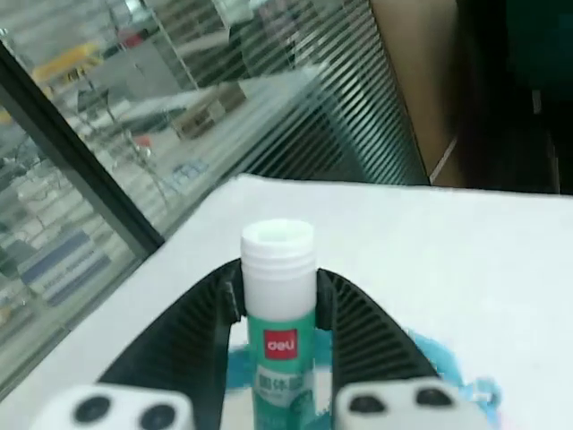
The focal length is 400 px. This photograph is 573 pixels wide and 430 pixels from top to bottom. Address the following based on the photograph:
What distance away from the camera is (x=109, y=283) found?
0.687 metres

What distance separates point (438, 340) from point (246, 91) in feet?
2.092

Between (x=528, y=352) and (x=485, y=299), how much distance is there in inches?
2.20

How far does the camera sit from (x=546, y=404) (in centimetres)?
26.7

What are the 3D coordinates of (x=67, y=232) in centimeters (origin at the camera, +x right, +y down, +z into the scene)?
(-35.5, 2.7, 63.2)

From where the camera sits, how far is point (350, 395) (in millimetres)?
79

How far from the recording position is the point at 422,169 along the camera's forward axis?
133.0cm

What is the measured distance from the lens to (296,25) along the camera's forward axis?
0.882m

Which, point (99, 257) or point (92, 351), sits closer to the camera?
point (92, 351)

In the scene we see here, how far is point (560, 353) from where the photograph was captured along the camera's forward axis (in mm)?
288

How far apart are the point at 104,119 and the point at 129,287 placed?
0.263m

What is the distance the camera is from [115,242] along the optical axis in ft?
2.243

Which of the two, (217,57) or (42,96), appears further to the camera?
(217,57)

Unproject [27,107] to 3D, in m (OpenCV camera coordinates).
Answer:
(-0.361, -0.146, 0.545)

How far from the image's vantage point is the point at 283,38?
0.861 meters

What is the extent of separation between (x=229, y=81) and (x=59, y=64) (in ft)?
0.982
